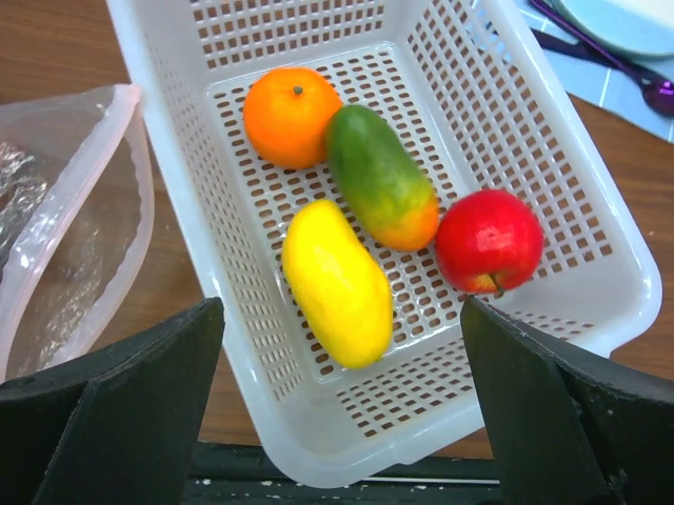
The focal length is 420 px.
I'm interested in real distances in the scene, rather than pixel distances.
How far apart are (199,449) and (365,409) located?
13.1cm

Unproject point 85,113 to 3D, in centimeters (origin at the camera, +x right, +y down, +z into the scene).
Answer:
(-14.6, -8.2, 23.0)

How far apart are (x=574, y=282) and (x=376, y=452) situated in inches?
7.69

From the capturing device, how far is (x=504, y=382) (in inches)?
4.34

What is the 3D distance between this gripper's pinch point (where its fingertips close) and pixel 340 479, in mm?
111

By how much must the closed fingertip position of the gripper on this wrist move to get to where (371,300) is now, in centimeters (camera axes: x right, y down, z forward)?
(1.9, 1.0, 13.0)

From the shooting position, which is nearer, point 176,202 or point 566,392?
point 566,392

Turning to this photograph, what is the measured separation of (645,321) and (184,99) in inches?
13.17

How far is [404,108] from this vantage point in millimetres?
381

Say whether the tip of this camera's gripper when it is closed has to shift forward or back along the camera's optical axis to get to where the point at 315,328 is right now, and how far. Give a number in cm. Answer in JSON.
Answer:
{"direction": "forward", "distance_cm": 13.8}

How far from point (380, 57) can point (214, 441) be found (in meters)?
0.359

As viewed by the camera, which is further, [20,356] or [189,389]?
[20,356]

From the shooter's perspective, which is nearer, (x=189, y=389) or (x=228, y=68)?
(x=189, y=389)

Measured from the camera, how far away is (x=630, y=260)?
0.263m

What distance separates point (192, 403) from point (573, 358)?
101 millimetres

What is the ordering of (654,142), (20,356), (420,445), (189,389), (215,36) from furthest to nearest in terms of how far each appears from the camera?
1. (654,142)
2. (215,36)
3. (20,356)
4. (420,445)
5. (189,389)

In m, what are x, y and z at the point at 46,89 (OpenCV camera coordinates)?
(-0.247, -0.140, 0.339)

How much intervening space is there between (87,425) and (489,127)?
0.343 meters

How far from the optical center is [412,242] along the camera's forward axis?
29.5 centimetres

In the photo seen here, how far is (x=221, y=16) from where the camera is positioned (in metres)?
0.310

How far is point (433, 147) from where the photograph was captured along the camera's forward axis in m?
0.379

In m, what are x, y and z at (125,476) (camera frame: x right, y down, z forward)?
(-0.045, 0.045, 0.084)

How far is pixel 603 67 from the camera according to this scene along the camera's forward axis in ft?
1.419

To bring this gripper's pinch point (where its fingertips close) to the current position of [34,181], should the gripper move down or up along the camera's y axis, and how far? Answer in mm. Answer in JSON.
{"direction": "up", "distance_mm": 58}

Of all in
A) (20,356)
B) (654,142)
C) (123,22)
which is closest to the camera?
(123,22)

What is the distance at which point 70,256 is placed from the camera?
0.310 meters

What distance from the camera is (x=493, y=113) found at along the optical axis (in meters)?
0.325
